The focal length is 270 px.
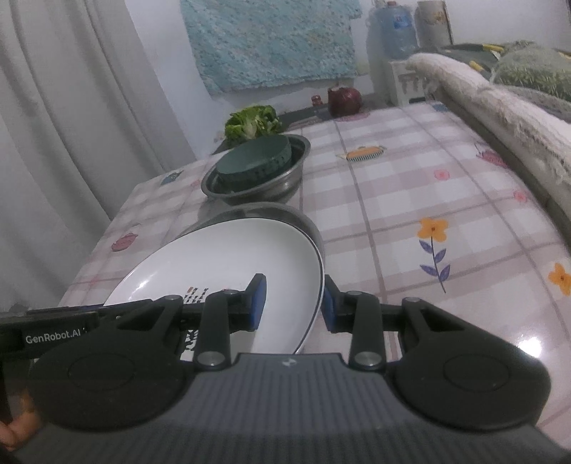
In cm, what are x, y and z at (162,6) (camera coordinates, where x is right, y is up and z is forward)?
(-97.2, 161.1, 137.2)

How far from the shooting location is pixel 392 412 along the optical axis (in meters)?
0.038

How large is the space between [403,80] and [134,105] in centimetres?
188.7

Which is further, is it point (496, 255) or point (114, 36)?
point (114, 36)

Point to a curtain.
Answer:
[71, 106]

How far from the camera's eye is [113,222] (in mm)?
534

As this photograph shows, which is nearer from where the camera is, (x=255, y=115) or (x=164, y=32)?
(x=255, y=115)

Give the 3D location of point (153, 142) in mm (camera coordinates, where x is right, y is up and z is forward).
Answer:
(-964, 529, 1660)

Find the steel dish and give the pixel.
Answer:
(278,210)

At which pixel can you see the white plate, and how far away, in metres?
(228, 256), 0.205 metres

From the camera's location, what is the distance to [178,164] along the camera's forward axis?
181.4 cm

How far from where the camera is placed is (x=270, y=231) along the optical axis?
0.196 m

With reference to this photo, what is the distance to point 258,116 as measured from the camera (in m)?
0.722

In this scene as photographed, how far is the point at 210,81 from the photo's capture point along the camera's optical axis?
1973mm

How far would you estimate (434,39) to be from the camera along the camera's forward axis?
1398 millimetres

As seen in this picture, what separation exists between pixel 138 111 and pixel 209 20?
93.2cm

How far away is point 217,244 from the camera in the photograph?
0.694 feet

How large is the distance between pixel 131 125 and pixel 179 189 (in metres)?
1.390

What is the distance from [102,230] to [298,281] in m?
1.482

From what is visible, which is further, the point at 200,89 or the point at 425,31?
the point at 200,89
